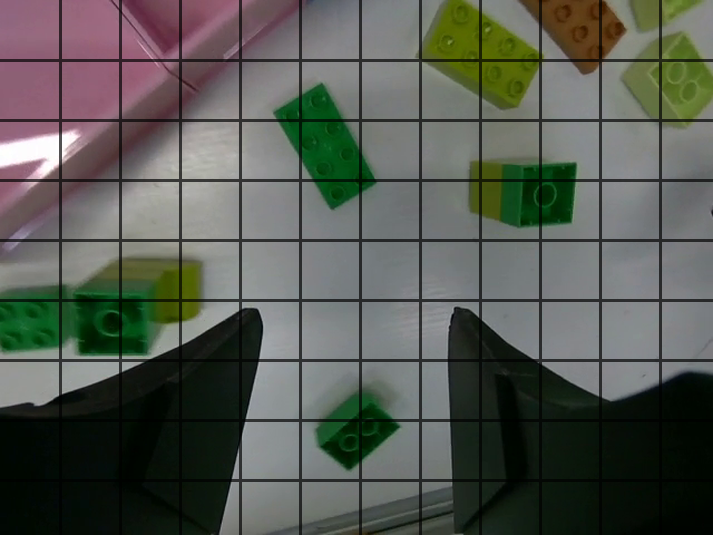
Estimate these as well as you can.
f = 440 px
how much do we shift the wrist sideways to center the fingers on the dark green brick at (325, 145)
0.012 m to the left
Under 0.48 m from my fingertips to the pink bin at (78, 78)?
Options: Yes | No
Yes
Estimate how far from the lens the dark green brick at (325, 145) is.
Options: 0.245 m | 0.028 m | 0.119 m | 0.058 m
0.245 m
